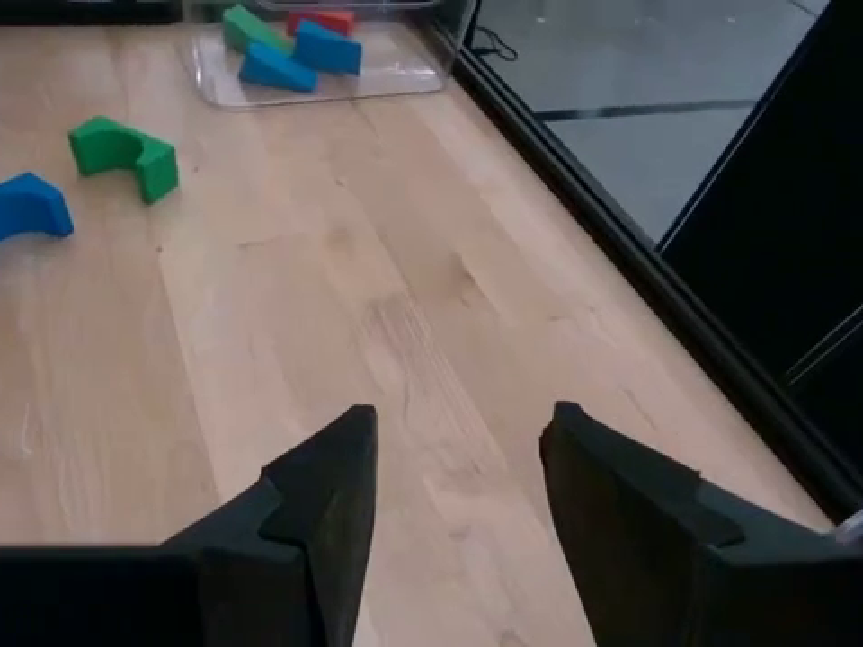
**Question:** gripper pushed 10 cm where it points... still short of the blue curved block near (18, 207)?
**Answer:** Yes.

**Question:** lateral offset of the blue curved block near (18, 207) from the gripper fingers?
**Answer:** 9.3 in left.

